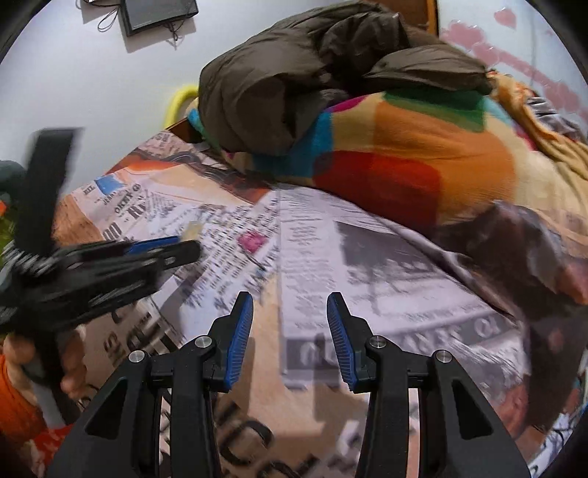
Prompt: Depth reading at point (300, 142)? No need to be exact.
Response: 29cm

Prompt: How much distance separates the camera from point (204, 58)? No need to be exact.
Response: 91cm

Prompt: How do point (230, 336) and point (226, 132) compare, which is closer to the camera?
Response: Point (230, 336)

Prompt: i need the depth for point (387, 241)
No need to be exact.
Response: 20cm

Prompt: Taking 41cm as the threshold, is point (419, 86) beyond it from the camera?
Response: No

